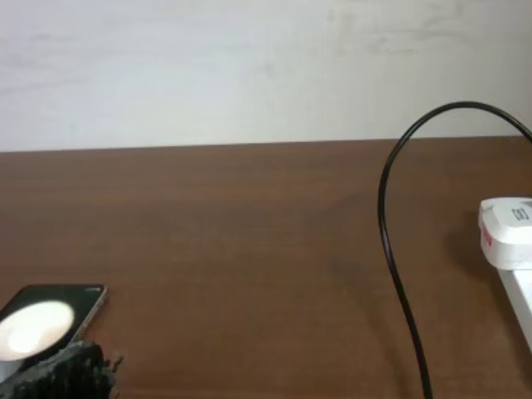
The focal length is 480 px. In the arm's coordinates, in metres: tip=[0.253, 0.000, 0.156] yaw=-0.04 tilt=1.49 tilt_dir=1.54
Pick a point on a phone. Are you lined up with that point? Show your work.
Phone: pixel (44, 316)
Where the gripper would land if lowered straight down: below the picture
Error right in the picture ≈ -0.227 m
Error up in the picture ≈ 0.191 m
Picture right, in the arm's axes = (cos(yaw), sin(yaw)) = (cos(-0.04), sin(-0.04)) = (0.999, -0.040)
Picture up, in the arm's axes = (-sin(yaw), cos(yaw)) = (0.040, 0.999)
Move = error right · picture right + error up · picture up = -0.227 · (0.999, -0.040) + 0.191 · (0.040, 0.999) = (-0.219, 0.200) m
Target = tip + move = (0.253, 0.000) + (-0.219, 0.200) = (0.034, 0.200) m
Distance to move = √((-0.219)² + 0.200²) = 0.297 m
Lined up (within 0.02 m)? 0.297 ≥ 0.02, so no
